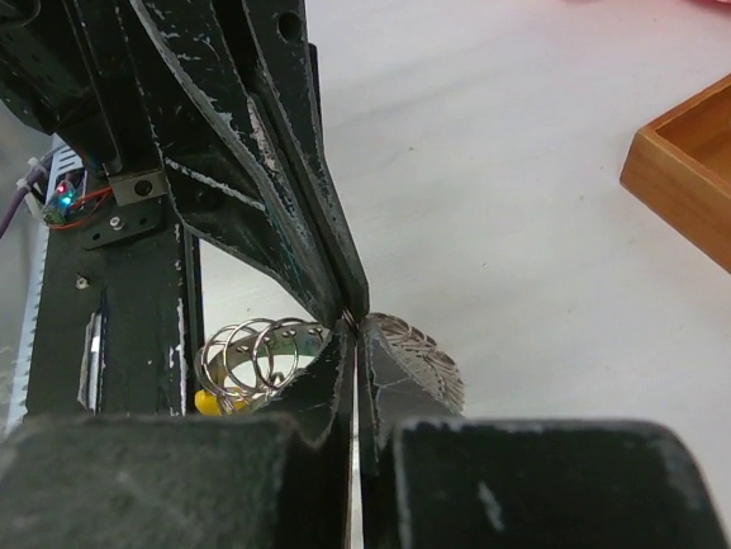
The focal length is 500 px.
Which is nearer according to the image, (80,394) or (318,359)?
(318,359)

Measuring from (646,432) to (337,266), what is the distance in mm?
99

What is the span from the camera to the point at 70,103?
33.8 cm

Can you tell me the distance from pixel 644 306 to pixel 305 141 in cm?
23.8

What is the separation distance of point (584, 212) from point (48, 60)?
0.315 metres

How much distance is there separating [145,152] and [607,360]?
0.818 feet

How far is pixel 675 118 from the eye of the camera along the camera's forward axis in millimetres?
284

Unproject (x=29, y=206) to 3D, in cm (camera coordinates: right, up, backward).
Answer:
(-29.4, 6.0, -42.6)

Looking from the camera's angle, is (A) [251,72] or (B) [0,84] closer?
(A) [251,72]

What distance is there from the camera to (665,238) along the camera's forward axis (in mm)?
299

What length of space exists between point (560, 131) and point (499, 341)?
16.9 cm

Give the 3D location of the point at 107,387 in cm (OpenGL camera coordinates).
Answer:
(-17.0, -7.4, -32.2)

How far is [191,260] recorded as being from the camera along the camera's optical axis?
1.195 ft

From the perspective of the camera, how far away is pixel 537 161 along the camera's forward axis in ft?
1.137

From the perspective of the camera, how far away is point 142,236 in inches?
14.90

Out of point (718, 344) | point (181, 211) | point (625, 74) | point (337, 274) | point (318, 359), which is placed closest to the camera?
point (318, 359)

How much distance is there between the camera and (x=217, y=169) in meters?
0.151

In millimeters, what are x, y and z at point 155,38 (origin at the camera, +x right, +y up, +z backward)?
(-52, 58, -120)

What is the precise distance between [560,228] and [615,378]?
0.328ft

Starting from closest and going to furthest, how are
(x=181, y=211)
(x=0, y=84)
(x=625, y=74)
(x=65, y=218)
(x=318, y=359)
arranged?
(x=318, y=359), (x=181, y=211), (x=0, y=84), (x=625, y=74), (x=65, y=218)

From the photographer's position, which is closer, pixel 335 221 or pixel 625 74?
pixel 335 221

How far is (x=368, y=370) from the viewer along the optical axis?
0.100 m

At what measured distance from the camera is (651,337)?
0.272 m
